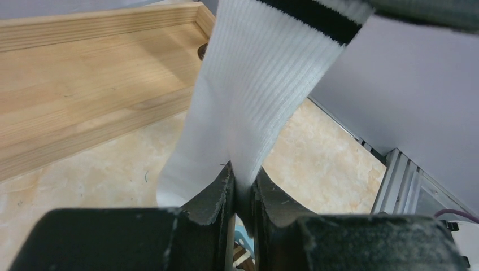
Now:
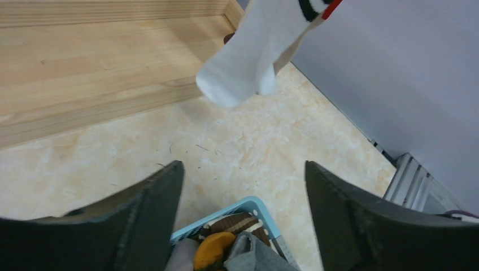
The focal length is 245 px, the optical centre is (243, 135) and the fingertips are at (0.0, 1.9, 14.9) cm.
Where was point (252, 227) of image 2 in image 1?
[239, 260]
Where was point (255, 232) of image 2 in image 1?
[243, 264]
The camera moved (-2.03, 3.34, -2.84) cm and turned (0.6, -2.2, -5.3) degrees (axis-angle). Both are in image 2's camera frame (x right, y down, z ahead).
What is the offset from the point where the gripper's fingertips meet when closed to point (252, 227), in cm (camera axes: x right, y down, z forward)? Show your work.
Match in image 1: (239, 260)
Lens distortion: small
With the camera's turn undone = (239, 260) rotated by (-0.6, 2.2, 5.3) degrees = (237, 263)
Disparity in y = 263 - 227 = 36 px
Pixels from centre = 263 - 135 = 128 px
Depth = (focal length · move down - pixels from centre · move ahead) / disparity = (245 · 3.34 - 128 · (-2.84)) / 36 = (818.3 - (-363.52)) / 36 = 1181.82 / 36 = 32.8 cm
Right of the camera = (x - centre x) · depth / focal length = (252 - 243) · 32.8 / 245 = 1.2 cm
Down from the camera = (y - centre y) · depth / focal length = (227 - 135) · 32.8 / 245 = 12.3 cm
Offset = (right, down, depth) - fingertips = (1.2, 12.3, 32.8) - (0.0, 1.9, 14.9) = (1.2, 10.4, 17.9) cm
Between the fingers? no
